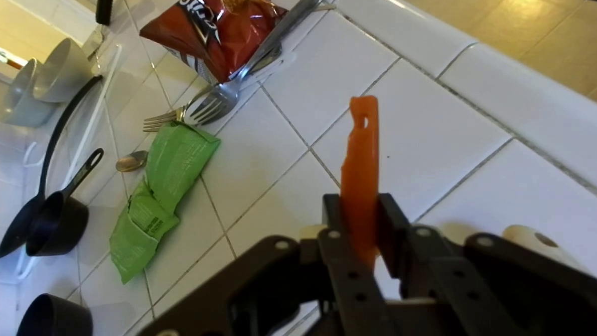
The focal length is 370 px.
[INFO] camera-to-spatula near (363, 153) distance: 6.2 inches.
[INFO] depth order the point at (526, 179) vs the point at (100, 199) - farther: The point at (100, 199).
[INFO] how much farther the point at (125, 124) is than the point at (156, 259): 6.6 inches.
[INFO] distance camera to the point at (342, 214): 6.1 inches.
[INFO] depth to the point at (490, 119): 9.5 inches.
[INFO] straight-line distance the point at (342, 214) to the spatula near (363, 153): 1.1 inches.
